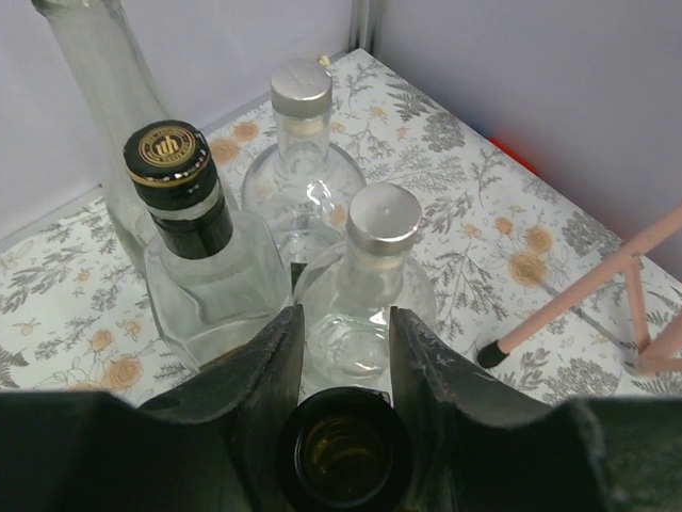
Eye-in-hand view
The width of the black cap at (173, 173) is 26 millimeters.
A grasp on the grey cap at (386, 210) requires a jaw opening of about 31 millimeters.
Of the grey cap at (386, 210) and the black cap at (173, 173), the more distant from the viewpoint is the grey cap.
